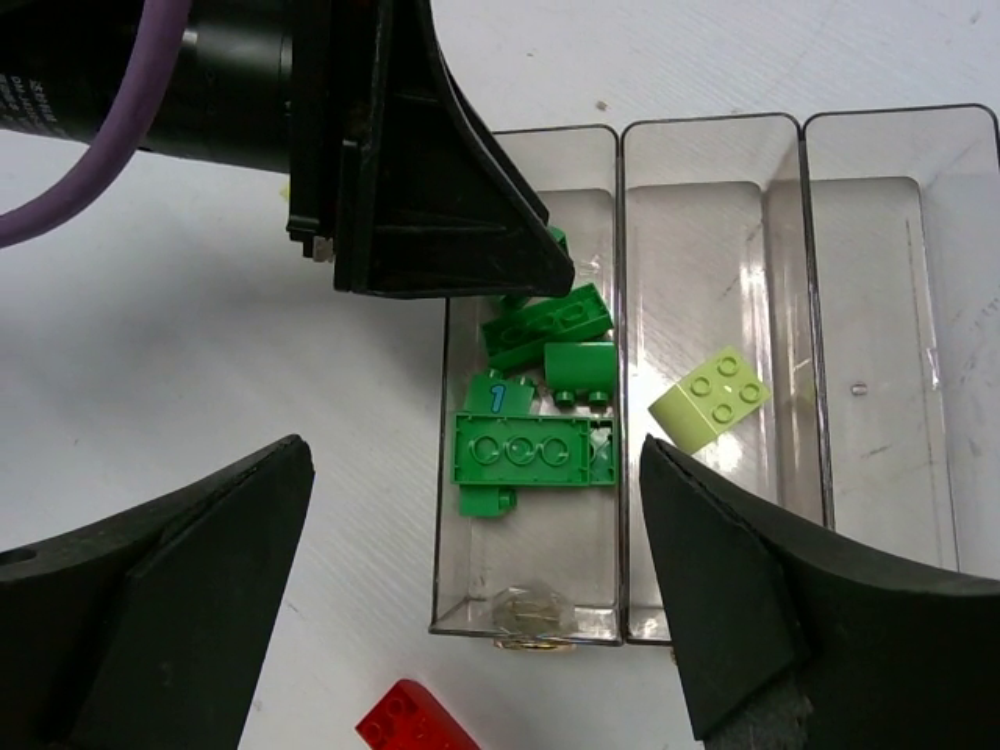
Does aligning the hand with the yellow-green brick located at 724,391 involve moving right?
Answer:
Yes.
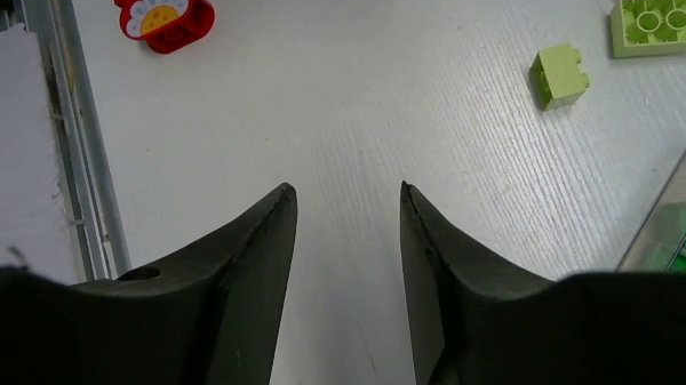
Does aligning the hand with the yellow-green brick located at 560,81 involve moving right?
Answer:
Yes.
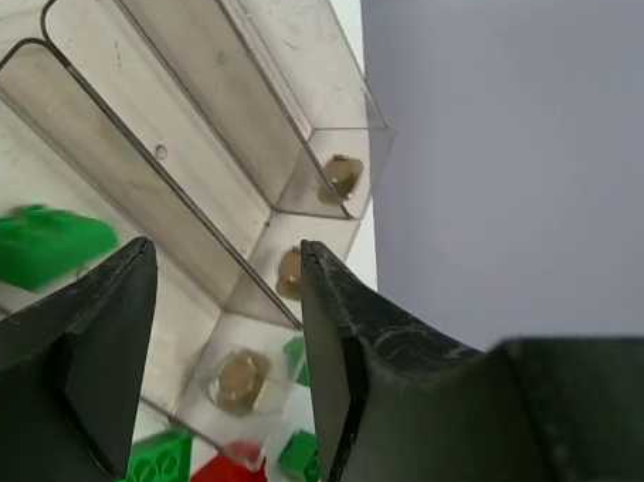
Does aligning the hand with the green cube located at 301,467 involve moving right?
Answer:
Yes.
